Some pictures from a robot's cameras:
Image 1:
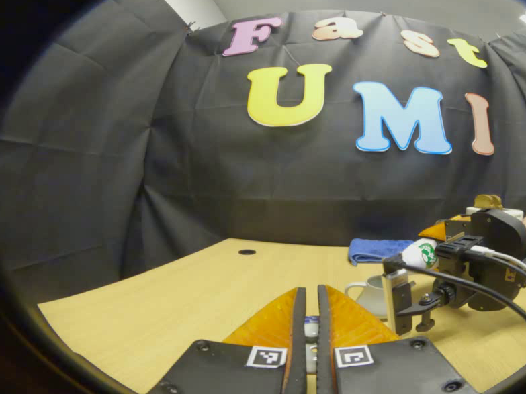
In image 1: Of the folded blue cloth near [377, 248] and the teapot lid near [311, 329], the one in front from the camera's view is the teapot lid.
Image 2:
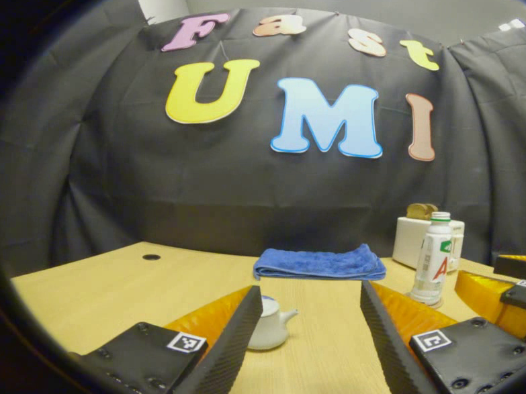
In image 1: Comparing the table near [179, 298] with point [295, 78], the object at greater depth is point [295, 78].
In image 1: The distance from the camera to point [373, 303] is 0.250 m.
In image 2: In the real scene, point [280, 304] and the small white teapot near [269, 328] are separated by 0.164 m, point to point.
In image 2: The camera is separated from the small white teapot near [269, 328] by 0.225 m.
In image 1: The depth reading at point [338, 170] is 0.708 m.
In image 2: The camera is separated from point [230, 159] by 0.687 m.
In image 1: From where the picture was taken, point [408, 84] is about 0.605 m away.
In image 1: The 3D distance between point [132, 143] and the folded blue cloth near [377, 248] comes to 1.095 m.
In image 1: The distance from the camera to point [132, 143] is 0.839 m.
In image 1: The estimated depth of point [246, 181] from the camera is 0.816 m.
